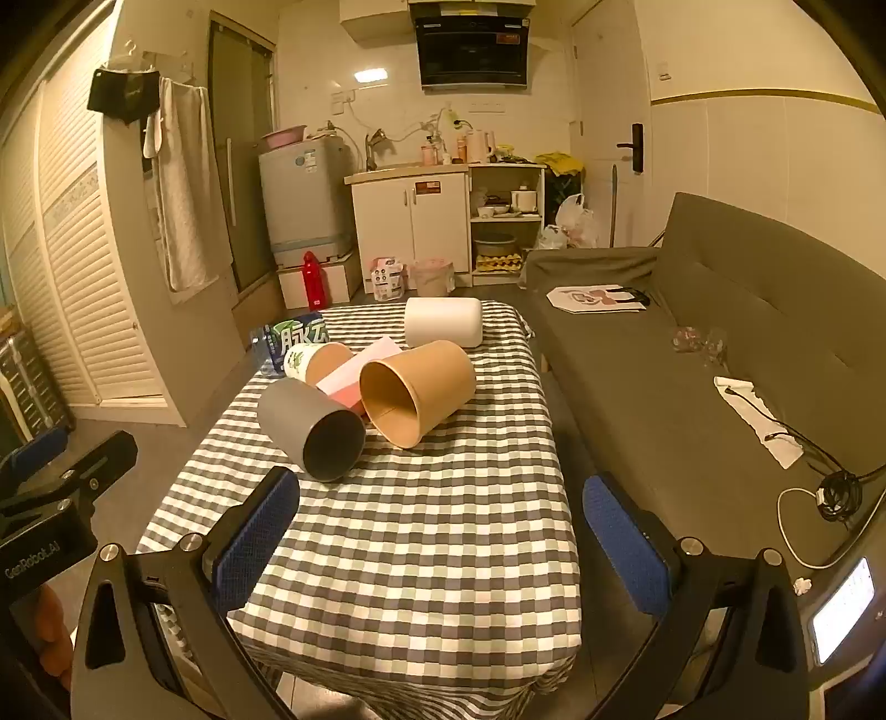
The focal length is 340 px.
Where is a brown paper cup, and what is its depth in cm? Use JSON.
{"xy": [435, 376], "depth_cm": 29.8}
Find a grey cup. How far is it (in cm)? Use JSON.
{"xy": [299, 436], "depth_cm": 25.5}
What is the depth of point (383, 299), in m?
2.06
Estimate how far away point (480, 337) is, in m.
0.46
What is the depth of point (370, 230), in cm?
195.7
